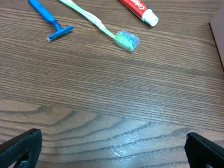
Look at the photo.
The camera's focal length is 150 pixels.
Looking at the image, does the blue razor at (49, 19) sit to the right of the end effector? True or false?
False.
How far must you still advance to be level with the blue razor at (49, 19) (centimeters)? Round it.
18
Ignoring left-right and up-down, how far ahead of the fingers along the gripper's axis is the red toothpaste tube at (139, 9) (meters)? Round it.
0.22
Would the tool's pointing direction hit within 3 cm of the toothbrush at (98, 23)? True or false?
False.
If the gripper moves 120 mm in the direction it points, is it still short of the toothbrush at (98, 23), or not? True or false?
True.
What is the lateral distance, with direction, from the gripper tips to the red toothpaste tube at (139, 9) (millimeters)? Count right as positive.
46
